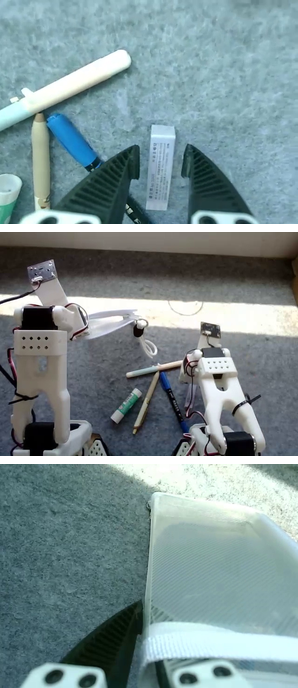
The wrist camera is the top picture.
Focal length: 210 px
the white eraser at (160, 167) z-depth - 13.5 centimetres
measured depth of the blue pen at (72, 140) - 14.0 centimetres
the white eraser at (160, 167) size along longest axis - 6.1 centimetres
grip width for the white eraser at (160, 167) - 1.5 centimetres
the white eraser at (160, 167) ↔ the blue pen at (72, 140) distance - 6.1 centimetres
